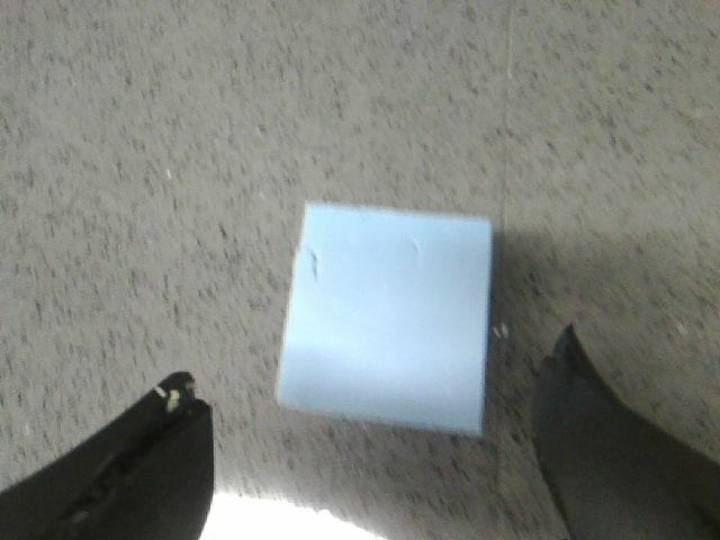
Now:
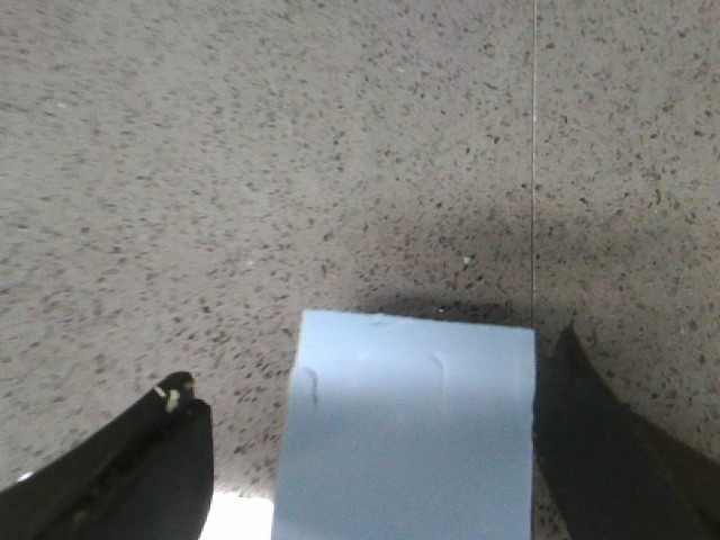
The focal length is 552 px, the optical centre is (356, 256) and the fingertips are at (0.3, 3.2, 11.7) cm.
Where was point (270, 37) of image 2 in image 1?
[279, 1]
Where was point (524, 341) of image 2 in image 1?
[484, 232]
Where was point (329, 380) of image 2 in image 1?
[326, 262]
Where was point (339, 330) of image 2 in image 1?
[335, 222]
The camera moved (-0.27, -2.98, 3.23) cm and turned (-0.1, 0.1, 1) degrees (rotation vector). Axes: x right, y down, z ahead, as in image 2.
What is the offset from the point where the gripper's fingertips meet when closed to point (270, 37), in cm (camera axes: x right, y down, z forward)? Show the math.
In image 1: (279, 1)
Lens distortion: small
Corrected for the turn = (279, 1) rotated by (0.1, -0.1, -1) degrees = (274, 1)
Disparity in y = 1 - 37 = -36 px
Pixels from centre = 1 - 256 = -255 px
Depth = (focal length * move down - pixels from centre * move ahead) / disparity = (552 * (-2.98) - (-255) * 3.23) / (-36) = (-1644.96 - (-823.65)) / (-36) = -821.31 / (-36) = 22.8 cm
Right of the camera = (x - centre x) * depth / focal length = (270 - 356) * 22.8 / 552 = -3.6 cm
Down from the camera = (y - centre y) * depth / focal length = (37 - 256) * 22.8 / 552 = -9.0 cm
From the fingertips = (right, down, depth) - fingertips = (-3.6, -9.0, 22.8) - (0.3, 3.2, 11.7) = (-3.9, -12.2, 11.1) cm
Between the fingers? no
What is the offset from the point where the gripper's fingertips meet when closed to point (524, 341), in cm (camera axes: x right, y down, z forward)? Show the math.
In image 1: (484, 232)
Lens distortion: small
Corrected for the turn = (484, 232) rotated by (0.1, -0.1, -1) degrees = (483, 229)
Disparity in y = 229 - 341 = -112 px
Pixels from centre = 229 - 256 = -27 px
Depth = (focal length * move down - pixels from centre * move ahead) / disparity = (552 * (-2.98) - (-27) * 3.23) / (-112) = (-1644.96 - (-87.21)) / (-112) = -1557.75 / (-112) = 13.9 cm
Right of the camera = (x - centre x) * depth / focal length = (524 - 356) * 13.9 / 552 = 4.2 cm
Down from the camera = (y - centre y) * depth / focal length = (341 - 256) * 13.9 / 552 = 2.1 cm
From the fingertips = (right, down, depth) - fingertips = (4.2, 2.1, 13.9) - (0.3, 3.2, 11.7) = (3.9, -1.1, 2.2) cm
Between the fingers? no
